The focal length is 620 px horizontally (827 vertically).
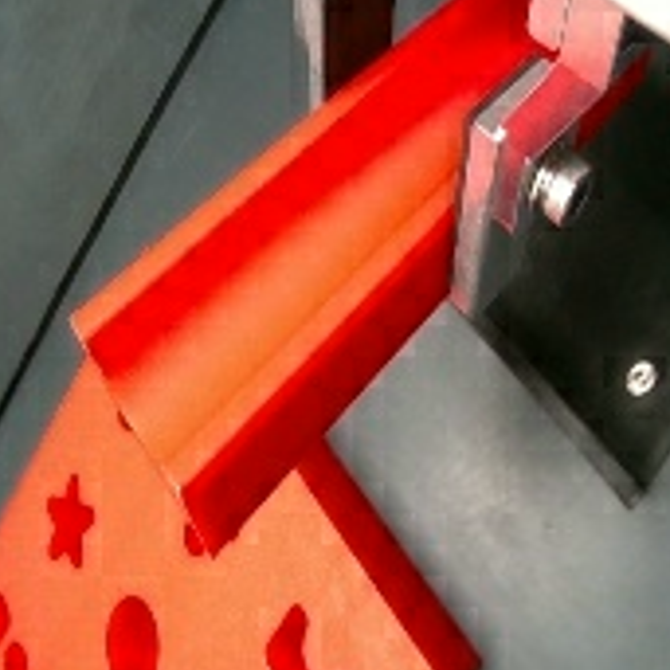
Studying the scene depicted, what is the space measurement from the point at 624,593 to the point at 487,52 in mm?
184

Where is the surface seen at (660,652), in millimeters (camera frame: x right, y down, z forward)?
(135, 99, 246)

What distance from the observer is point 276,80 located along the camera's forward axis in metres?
0.372

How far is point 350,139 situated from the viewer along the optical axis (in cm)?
14.9

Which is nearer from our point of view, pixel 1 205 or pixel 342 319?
pixel 342 319

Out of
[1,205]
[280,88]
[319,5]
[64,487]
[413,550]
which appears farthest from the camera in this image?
[1,205]

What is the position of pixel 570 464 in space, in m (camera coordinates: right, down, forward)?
(0.106, 0.044, 0.271)

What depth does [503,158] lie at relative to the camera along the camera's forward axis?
0.377 ft

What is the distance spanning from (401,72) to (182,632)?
23.1 centimetres

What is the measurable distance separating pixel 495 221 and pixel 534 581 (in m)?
0.186

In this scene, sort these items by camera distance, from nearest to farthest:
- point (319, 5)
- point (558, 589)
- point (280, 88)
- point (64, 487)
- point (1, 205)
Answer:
point (319, 5) → point (558, 589) → point (64, 487) → point (280, 88) → point (1, 205)

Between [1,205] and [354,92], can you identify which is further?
[1,205]

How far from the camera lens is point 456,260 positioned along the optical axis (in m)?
0.145

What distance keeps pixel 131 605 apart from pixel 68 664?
0.140 feet

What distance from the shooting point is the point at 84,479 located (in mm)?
340

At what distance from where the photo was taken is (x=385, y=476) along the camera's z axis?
1.023 feet

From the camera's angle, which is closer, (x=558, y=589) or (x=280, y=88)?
(x=558, y=589)

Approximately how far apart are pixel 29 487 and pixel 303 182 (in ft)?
0.955

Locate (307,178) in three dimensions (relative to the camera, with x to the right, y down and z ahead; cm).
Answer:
(-0.6, -2.7, 14.3)

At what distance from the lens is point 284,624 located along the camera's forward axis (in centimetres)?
28.0

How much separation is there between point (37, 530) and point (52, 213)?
158 mm

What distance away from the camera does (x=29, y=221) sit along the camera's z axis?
0.415 metres

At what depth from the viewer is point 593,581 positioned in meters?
0.261
